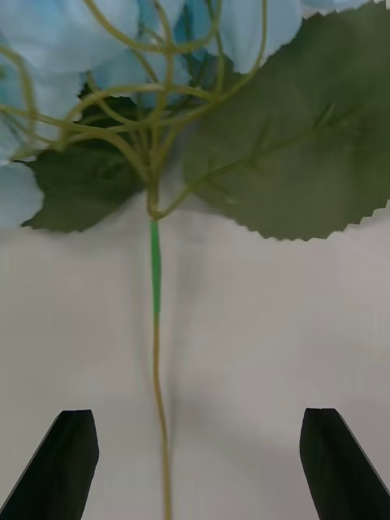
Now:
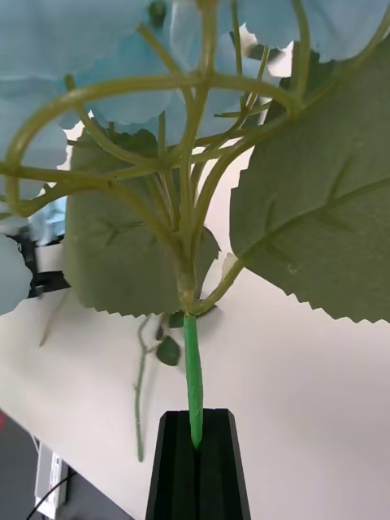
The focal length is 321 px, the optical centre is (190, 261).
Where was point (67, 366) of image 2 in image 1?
out of view
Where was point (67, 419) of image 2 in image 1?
out of view
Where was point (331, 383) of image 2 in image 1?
[231, 272]
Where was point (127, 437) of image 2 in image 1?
out of view
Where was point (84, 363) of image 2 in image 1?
out of view
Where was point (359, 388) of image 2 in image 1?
[291, 262]
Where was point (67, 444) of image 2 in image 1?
out of view
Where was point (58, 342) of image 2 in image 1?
out of view
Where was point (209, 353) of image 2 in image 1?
out of view
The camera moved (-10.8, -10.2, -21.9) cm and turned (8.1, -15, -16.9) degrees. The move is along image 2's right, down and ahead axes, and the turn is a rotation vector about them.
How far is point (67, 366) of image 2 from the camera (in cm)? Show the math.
Match in image 1: out of view, so can't triangulate
Depth ≈ 52.3 cm
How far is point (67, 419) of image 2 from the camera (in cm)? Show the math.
Match in image 1: out of view, so can't triangulate
Depth ≈ 51.6 cm
